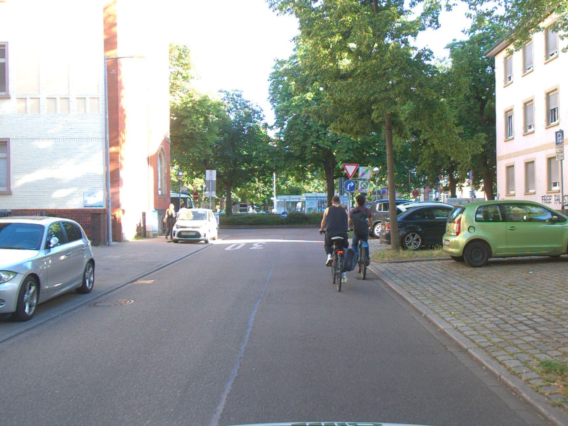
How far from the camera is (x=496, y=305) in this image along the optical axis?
8.32m

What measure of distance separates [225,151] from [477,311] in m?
38.8

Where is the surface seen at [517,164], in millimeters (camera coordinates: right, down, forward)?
(12924, -2540, 31250)

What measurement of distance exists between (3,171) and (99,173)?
4.28 metres

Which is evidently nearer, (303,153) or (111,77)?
(111,77)

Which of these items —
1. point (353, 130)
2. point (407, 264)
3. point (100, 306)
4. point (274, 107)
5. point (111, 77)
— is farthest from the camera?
point (274, 107)

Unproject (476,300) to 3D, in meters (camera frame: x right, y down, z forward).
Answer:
(3.02, 1.31, 8.88)

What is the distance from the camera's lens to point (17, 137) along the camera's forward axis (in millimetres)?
25390

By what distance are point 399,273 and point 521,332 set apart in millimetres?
6127

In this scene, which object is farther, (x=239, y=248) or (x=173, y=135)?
(x=173, y=135)

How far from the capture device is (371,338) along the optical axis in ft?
22.8

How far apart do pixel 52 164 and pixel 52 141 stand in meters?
0.96

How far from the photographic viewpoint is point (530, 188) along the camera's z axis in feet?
99.0

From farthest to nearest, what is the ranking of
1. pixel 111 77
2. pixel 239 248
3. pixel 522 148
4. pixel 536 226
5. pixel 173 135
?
pixel 173 135 > pixel 522 148 > pixel 111 77 > pixel 239 248 > pixel 536 226

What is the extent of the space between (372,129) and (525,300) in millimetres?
8604

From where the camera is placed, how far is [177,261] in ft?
58.1

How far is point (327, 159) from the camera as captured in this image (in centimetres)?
4636

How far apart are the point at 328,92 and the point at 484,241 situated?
5786mm

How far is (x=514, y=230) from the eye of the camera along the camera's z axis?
42.8 feet

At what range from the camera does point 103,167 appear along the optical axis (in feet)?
83.2

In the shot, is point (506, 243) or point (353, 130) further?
point (353, 130)

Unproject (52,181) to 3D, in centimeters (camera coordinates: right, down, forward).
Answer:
(-1008, -132, 2537)

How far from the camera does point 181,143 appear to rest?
40127 millimetres
